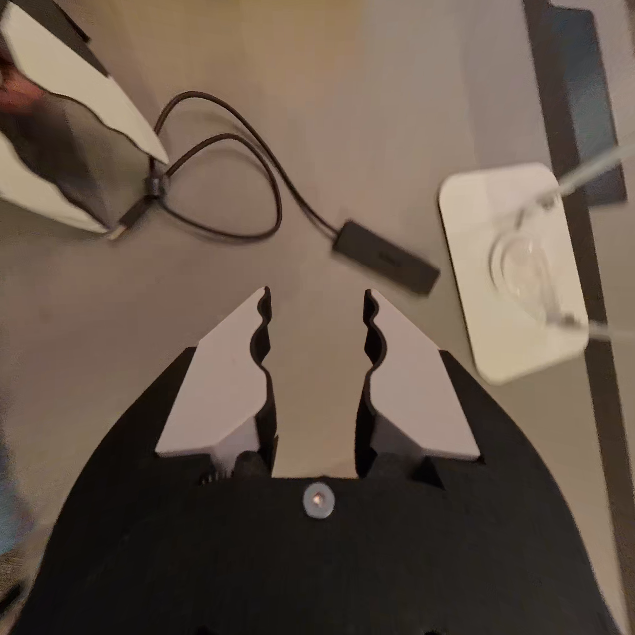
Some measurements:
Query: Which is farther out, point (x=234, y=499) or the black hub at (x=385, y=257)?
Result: It would be the black hub at (x=385, y=257).
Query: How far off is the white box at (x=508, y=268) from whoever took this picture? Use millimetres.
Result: Depth: 291 millimetres.
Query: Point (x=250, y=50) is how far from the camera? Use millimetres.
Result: 248 millimetres.
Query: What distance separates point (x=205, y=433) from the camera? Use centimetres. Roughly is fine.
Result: About 6 centimetres from the camera.
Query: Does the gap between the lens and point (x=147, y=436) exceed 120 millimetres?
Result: no
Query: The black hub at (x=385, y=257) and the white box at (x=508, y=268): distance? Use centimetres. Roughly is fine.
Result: It's about 15 centimetres.
